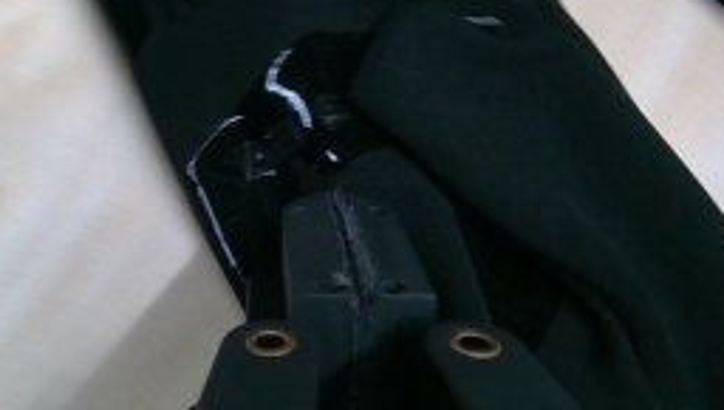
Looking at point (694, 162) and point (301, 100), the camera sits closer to point (301, 100).
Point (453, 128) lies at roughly twelve centimetres from the camera.
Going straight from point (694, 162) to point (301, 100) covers ten centimetres.
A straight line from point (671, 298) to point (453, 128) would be five centimetres long.
